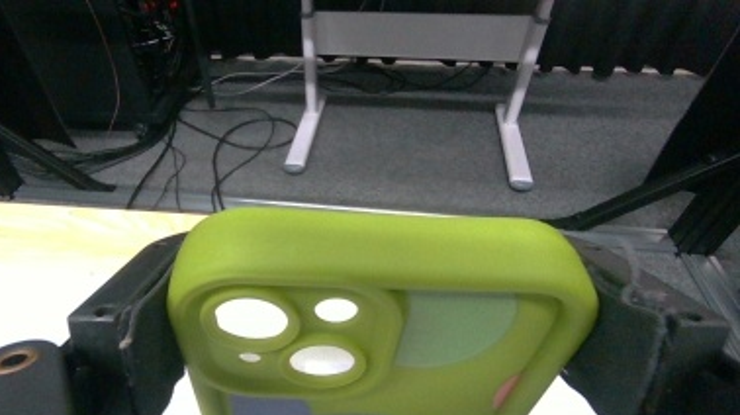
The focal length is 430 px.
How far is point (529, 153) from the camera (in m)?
1.529
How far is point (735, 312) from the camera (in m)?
1.042
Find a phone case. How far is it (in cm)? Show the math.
Location: (380, 331)
Edge pixels: (177, 338), (584, 338)
Span in the image = 584 − 177 = 407 px
Actual span ≈ 7.2 cm
Distance from the camera = focal length × actual span ÷ span in the image = 430 × 7.2 ÷ 407 = 7.6 cm
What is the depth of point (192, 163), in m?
1.531
